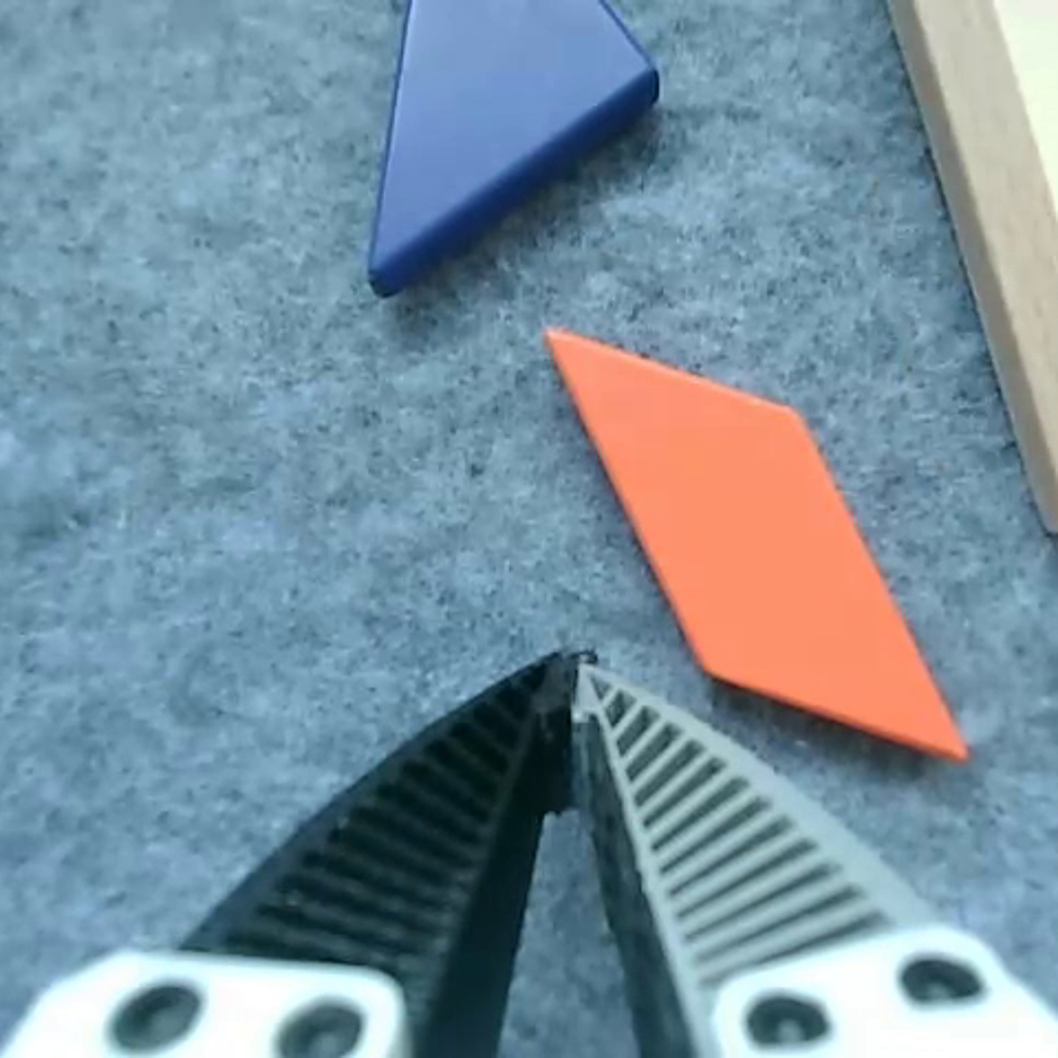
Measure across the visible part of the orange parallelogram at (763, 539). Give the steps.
Real size ≈ 2.5 cm
Edges: (663, 590), (842, 500)
Size in the image = √((842 − 663)² + (590 − 500)²) = 200 px
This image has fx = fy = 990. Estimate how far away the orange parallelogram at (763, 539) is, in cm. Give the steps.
Distance from the camera = focal length × real size ÷ size in the image = 990 × 2.5 ÷ 200 = 12.4 cm
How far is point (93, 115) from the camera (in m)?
0.137
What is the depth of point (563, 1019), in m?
0.128
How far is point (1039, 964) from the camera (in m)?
0.128
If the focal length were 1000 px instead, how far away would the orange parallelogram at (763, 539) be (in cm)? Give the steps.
Distance from the camera = focal length × real size ÷ size in the image = 1000 × 2.5 ÷ 200 = 12.5 cm
